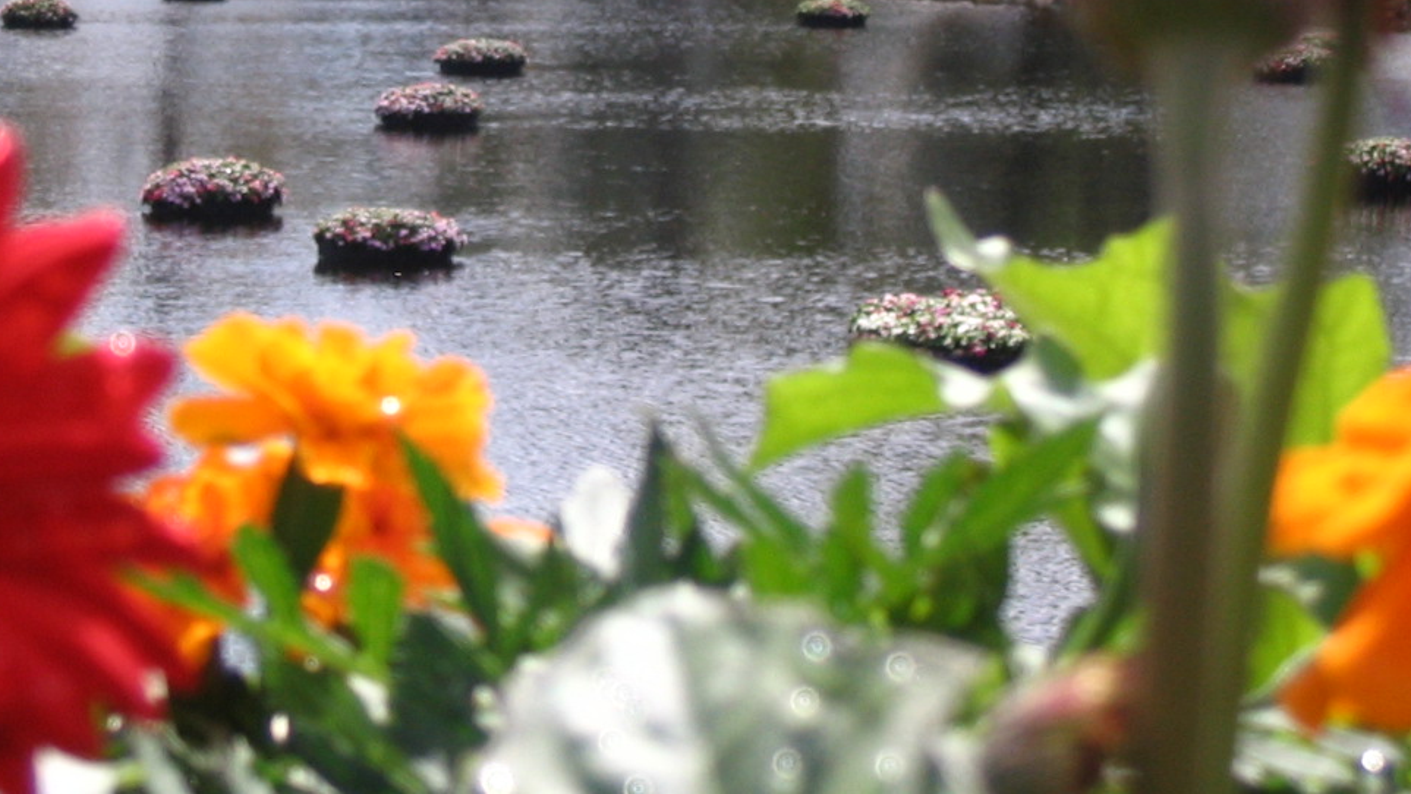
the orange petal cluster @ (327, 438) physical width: 5 cm
